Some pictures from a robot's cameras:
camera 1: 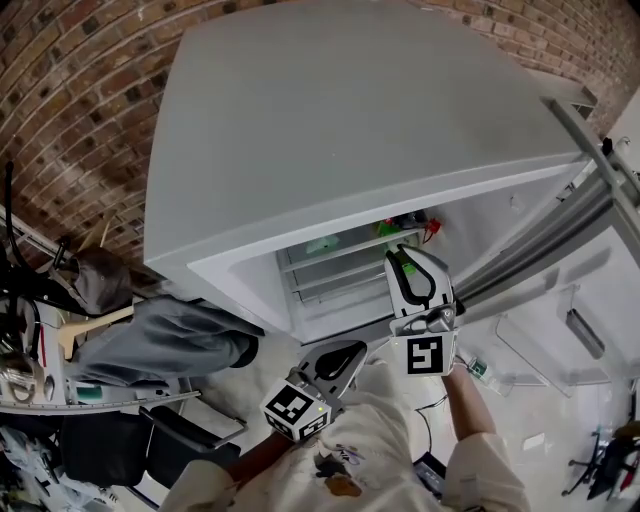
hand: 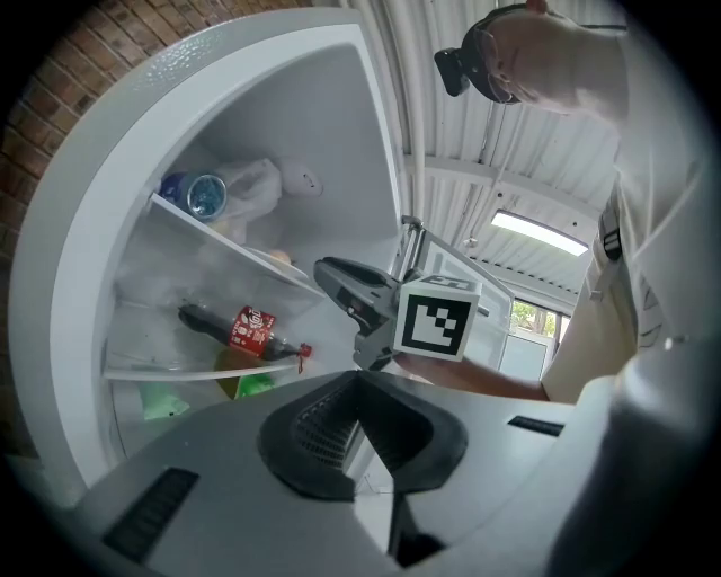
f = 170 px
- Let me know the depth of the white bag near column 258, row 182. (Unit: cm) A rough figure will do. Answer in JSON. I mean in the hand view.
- {"answer_cm": 27}
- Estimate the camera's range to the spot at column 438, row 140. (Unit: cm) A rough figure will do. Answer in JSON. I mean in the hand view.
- {"answer_cm": 122}
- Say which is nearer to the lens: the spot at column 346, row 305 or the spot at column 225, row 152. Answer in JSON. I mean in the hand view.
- {"answer": "spot at column 346, row 305"}
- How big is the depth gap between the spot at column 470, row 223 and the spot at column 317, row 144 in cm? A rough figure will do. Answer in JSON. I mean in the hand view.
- {"answer_cm": 185}
